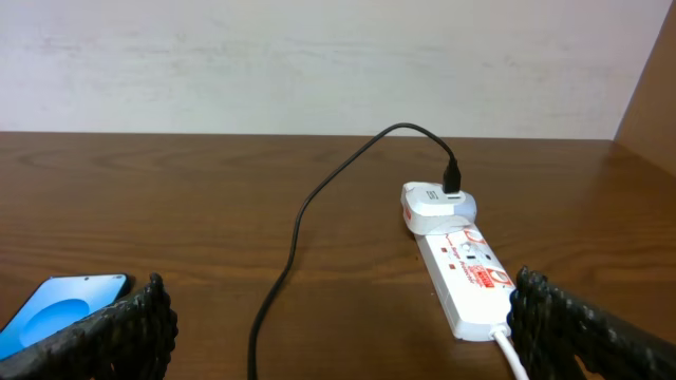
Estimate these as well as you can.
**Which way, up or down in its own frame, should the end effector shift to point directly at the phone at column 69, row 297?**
down

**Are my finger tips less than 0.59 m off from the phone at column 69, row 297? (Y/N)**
Y

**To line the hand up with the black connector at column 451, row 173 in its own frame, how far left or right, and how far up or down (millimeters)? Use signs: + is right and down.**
(116, 59)

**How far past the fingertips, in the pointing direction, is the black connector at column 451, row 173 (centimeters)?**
25

